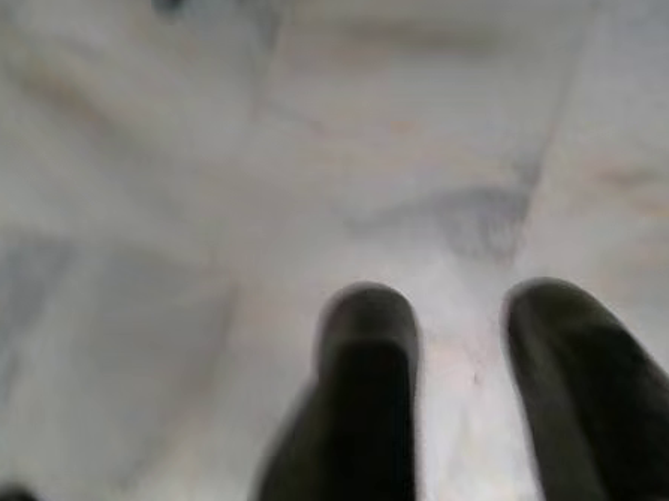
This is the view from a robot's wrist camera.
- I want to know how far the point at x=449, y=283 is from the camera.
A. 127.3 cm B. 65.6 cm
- B
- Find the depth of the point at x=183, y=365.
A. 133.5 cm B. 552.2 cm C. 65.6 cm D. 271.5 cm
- C
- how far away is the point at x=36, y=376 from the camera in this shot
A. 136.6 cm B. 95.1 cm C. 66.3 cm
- C
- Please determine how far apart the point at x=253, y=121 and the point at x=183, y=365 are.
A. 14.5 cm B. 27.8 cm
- B
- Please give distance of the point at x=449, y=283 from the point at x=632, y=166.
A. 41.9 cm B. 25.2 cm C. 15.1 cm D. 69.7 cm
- B
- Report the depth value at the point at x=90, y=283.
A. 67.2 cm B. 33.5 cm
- A
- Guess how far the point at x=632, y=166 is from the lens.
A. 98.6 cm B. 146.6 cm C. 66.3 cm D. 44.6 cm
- C
